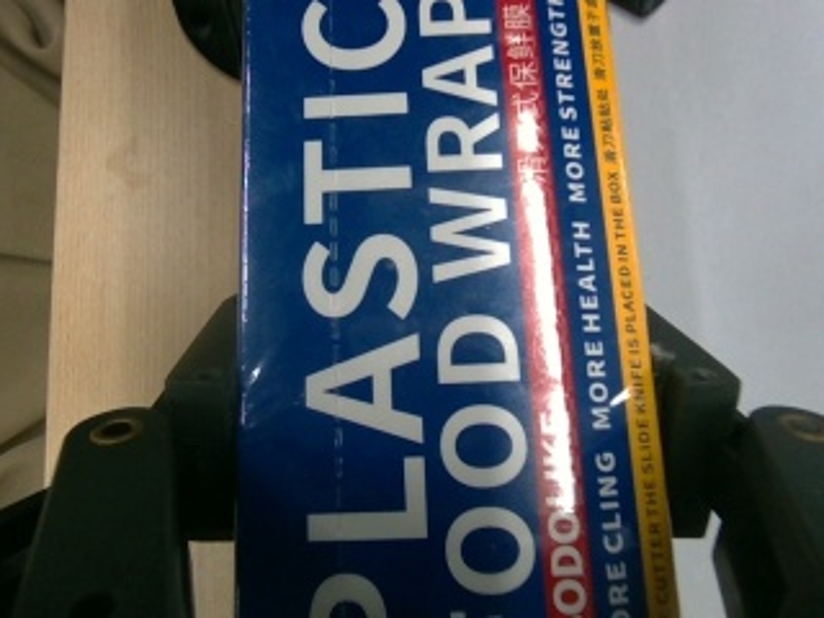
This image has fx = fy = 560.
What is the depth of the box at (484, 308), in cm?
6.0
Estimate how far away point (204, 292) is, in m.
0.19
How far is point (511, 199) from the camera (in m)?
0.06
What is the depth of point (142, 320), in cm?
18.6
